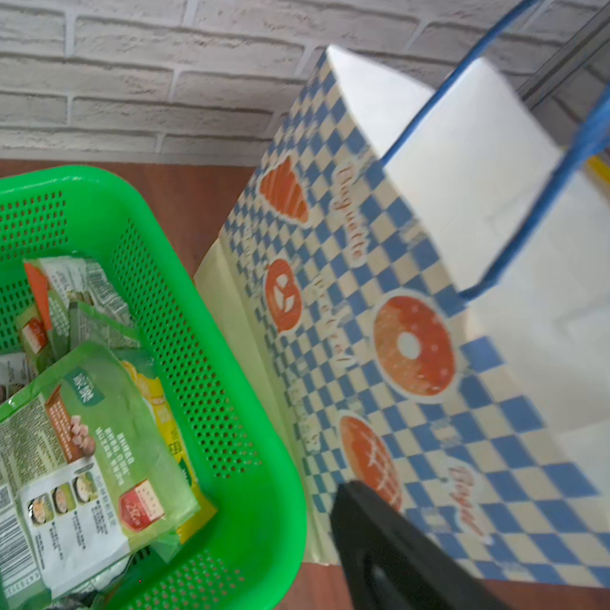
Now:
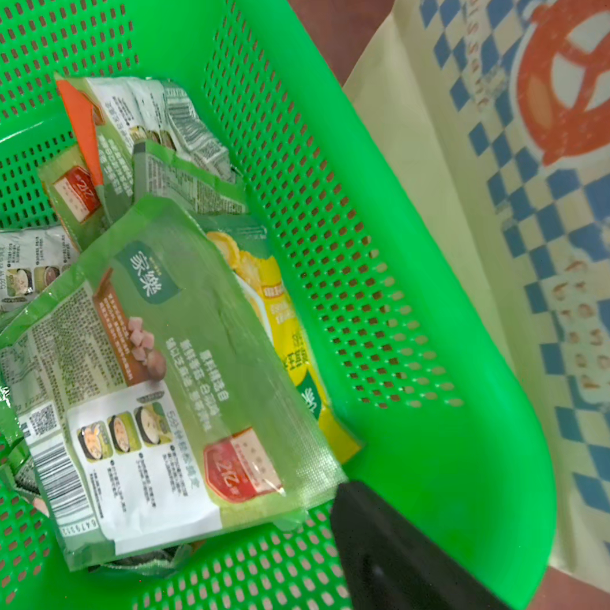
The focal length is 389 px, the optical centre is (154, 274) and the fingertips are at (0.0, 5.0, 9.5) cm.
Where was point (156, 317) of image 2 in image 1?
[89, 415]
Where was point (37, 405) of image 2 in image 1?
out of view
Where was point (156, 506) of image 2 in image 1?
[86, 548]
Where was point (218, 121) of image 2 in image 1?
[122, 287]
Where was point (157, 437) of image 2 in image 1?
[87, 497]
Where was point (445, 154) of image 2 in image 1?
[247, 319]
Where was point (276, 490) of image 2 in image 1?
[161, 517]
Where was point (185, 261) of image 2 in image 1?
[108, 379]
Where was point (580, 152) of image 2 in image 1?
[286, 329]
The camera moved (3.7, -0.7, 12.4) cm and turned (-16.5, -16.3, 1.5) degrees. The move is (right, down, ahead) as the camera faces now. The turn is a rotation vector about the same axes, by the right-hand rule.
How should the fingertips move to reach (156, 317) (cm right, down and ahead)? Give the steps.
Same point in image 1: (89, 415)
Lens distortion: small
Without the rotation = (89, 415) rotated by (16.5, 16.3, -1.5) degrees = (204, 296)
Parallax in x = 204 − 156 = 48 px
Pixels from centre = 204 − 154 = 50 px
Depth = (focal length × move right − pixels from centre × move ahead) / parallax = (389 × 3.7 − 50 × 12.4) / 48 = (1439.3 − 620) / 48 = 819.3 / 48 = 17.1 cm
Right of the camera = (x − centre x) × depth / focal length = (156 − 154) × 17.1 / 389 = 0.1 cm
Down from the camera = (y − centre y) × depth / focal length = (317 − 274) × 17.1 / 389 = 1.9 cm
Offset = (right, down, depth) − fingertips = (0.1, 1.9, 17.1) − (0.0, 5.0, 9.5) = (0.1, -3.1, 7.6) cm
If I closed now, would that point be between the fingertips? no
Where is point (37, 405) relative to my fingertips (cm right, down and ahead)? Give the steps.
Same point in image 1: out of view, so can't triangulate
Depth ≈ 20.4 cm
Right of the camera ≈ -6.1 cm
Down from the camera ≈ 6.5 cm
Offset = (right, down, depth) − fingertips = (-6.1, 6.5, 20.4) − (0.0, 5.0, 9.5) = (-6.1, 1.5, 10.9) cm
If I closed now, would that point be between the fingertips? no
